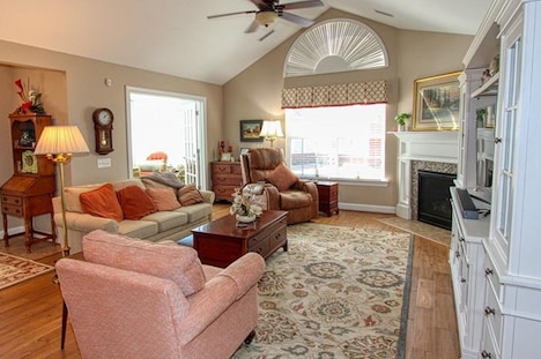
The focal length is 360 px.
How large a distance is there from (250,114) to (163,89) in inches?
81.0

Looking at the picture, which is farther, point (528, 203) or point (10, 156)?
point (10, 156)

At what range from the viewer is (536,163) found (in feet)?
5.07

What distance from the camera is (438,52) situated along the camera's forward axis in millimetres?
5391

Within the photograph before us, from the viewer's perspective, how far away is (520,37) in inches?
63.5

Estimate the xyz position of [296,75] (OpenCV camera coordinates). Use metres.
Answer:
(0.48, -2.00, 6.84)

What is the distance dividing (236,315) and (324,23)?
5.66 meters

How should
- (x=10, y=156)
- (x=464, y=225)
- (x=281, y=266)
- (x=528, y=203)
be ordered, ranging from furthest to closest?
(x=10, y=156) > (x=281, y=266) > (x=464, y=225) > (x=528, y=203)

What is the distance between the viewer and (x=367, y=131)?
652 cm

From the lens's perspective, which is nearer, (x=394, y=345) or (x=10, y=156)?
(x=394, y=345)

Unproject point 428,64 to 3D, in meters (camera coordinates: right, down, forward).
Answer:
(2.36, -1.76, 5.59)

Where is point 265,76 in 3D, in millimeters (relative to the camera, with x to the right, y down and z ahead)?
(-124, -2055, 7062)

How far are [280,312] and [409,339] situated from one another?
0.95 metres

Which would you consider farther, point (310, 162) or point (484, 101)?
point (310, 162)

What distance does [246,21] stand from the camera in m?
5.54

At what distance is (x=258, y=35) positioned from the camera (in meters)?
6.17

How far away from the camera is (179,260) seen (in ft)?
5.79

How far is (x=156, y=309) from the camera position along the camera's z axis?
1653 mm

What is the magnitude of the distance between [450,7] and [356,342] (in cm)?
354

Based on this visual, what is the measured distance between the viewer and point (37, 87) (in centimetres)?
448

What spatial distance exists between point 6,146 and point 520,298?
5882 millimetres

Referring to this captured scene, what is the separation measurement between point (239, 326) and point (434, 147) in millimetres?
4246

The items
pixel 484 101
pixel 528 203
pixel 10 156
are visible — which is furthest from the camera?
pixel 10 156
